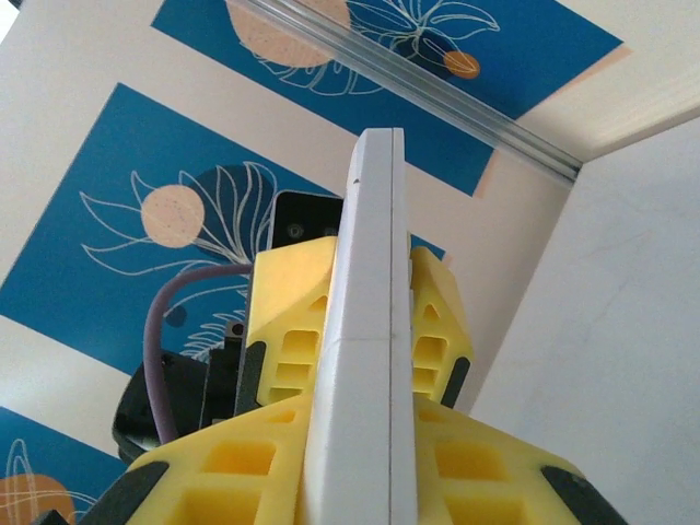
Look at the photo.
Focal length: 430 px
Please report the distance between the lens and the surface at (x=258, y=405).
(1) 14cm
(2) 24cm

(1)

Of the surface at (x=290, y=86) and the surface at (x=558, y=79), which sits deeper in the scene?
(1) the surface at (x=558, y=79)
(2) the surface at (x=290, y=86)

(2)

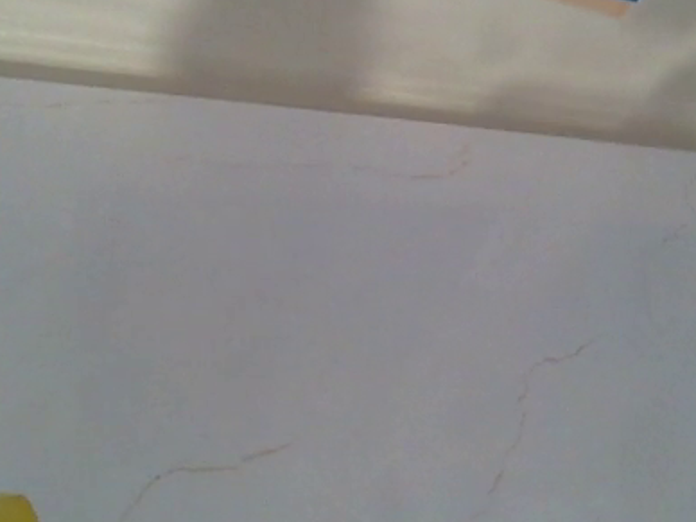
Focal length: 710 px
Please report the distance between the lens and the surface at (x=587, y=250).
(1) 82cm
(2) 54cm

(2)

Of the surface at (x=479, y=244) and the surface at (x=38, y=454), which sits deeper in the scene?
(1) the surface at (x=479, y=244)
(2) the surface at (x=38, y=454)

(1)

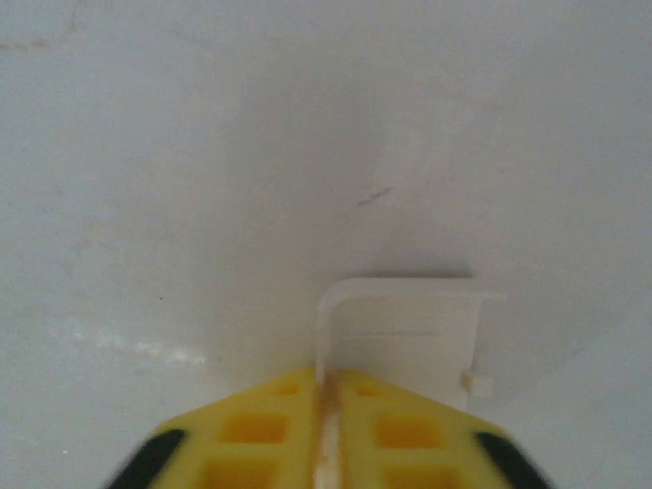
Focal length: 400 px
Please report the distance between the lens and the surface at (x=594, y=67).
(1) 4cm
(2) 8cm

(2)

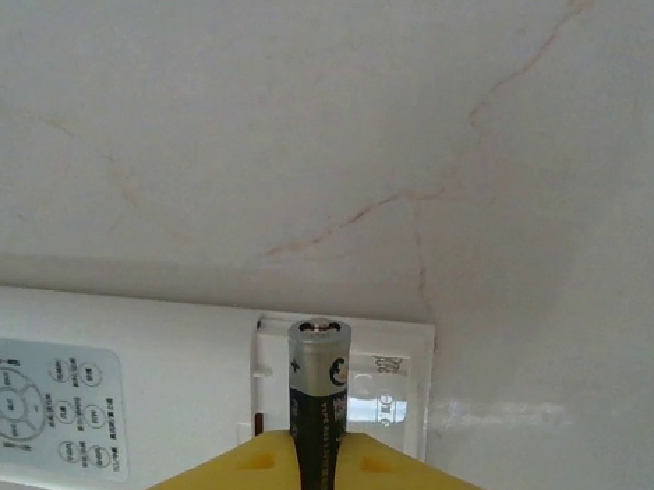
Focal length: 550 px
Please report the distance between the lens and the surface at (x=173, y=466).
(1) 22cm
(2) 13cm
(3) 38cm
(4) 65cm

(2)

